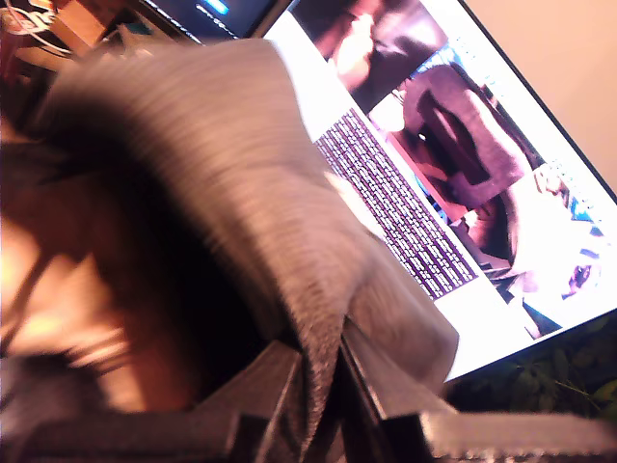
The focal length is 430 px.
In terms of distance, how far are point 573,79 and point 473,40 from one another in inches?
4.60

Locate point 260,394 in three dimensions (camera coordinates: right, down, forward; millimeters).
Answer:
(-10, 31, 84)

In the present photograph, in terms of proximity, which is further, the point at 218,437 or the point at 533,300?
the point at 533,300

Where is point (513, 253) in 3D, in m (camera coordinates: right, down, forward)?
(0.241, 0.023, 0.533)

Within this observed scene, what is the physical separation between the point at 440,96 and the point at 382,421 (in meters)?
0.514

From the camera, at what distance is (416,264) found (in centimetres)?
59.0

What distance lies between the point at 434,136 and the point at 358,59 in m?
0.139

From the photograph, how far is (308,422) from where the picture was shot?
0.351ft

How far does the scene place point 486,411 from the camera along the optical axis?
61.1cm

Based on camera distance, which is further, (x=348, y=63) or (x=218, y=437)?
(x=348, y=63)

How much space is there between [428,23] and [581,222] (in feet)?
0.944

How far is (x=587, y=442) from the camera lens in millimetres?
52

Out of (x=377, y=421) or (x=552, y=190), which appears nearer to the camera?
(x=377, y=421)

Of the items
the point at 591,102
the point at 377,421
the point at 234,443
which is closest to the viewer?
the point at 234,443

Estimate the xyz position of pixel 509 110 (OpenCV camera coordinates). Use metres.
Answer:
(0.221, -0.140, 0.498)

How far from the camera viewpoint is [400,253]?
23.52 inches

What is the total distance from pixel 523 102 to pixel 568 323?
26.6cm

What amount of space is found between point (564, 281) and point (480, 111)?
0.730 feet

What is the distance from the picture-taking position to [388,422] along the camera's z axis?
0.070 m

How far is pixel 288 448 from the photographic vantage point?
0.301 feet

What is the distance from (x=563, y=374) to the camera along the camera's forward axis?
0.562 m

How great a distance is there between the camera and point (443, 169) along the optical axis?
21.48 inches

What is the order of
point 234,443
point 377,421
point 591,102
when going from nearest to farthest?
point 234,443, point 377,421, point 591,102
